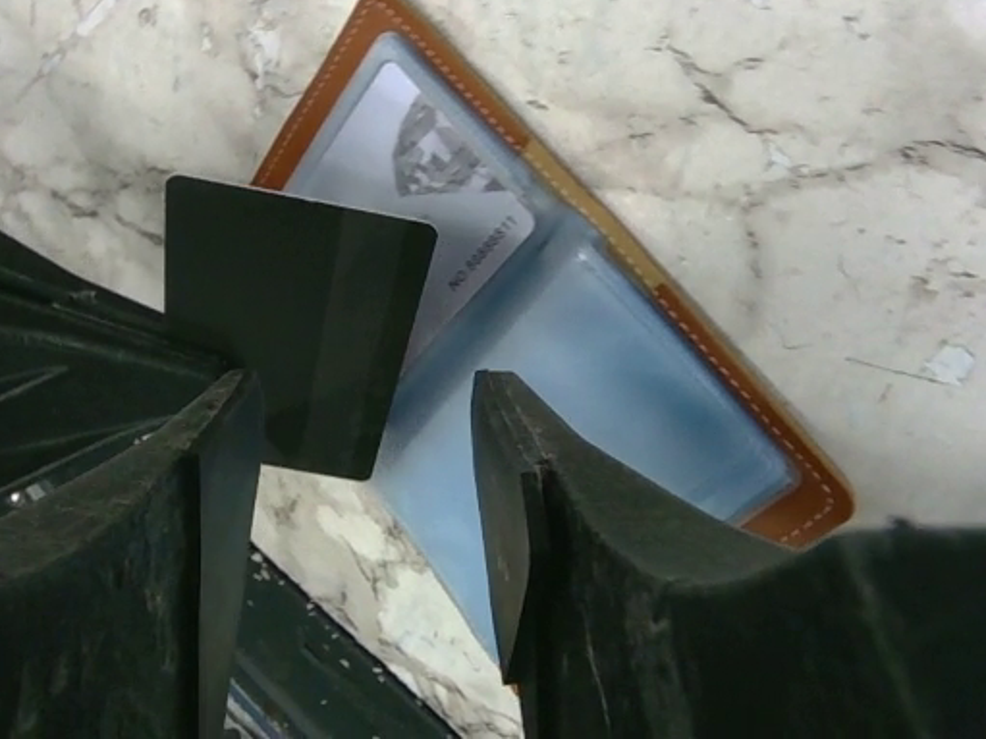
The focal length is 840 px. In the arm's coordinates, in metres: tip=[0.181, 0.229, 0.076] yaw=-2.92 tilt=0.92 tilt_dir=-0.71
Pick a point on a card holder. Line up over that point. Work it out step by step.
Card holder: pixel (556, 305)
Spot straight below the gripper: (518, 328)
Offset right in the picture ≈ 0.010 m
Offset up in the picture ≈ 0.006 m
Picture right, in the arm's axes = (cos(yaw), sin(yaw)) = (cos(-2.92), sin(-2.92)) = (-0.976, -0.220)
Picture up, in the arm's axes = (-sin(yaw), cos(yaw)) = (0.220, -0.976)
Move = offset right × picture right + offset up × picture up = 0.010 × (-0.976, -0.220) + 0.006 × (0.220, -0.976) = (-0.008, -0.008) m
New position = tip + move = (0.181, 0.229) + (-0.008, -0.008) = (0.173, 0.221) m
Distance to move = √((-0.008)² + (-0.008)²) = 0.011 m
Lined up before moving (within 0.02 m)? 0.011 < 0.02, so yes
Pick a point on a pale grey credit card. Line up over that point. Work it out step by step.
Pale grey credit card: pixel (398, 164)
Spot straight below the gripper: (518, 328)
Offset right in the picture ≈ -0.032 m
Offset up in the picture ≈ 0.036 m
Picture right, in the arm's axes = (cos(yaw), sin(yaw)) = (cos(-2.92), sin(-2.92)) = (-0.976, -0.220)
Picture up, in the arm's axes = (-sin(yaw), cos(yaw)) = (0.220, -0.976)
Move = offset right × picture right + offset up × picture up = -0.032 × (-0.976, -0.220) + 0.036 × (0.220, -0.976) = (0.039, -0.028) m
New position = tip + move = (0.181, 0.229) + (0.039, -0.028) = (0.220, 0.201) m
Distance to move = √(0.039² + (-0.028)²) = 0.048 m
Lined up before moving (within 0.02 m)? 0.048 ≥ 0.02, so no
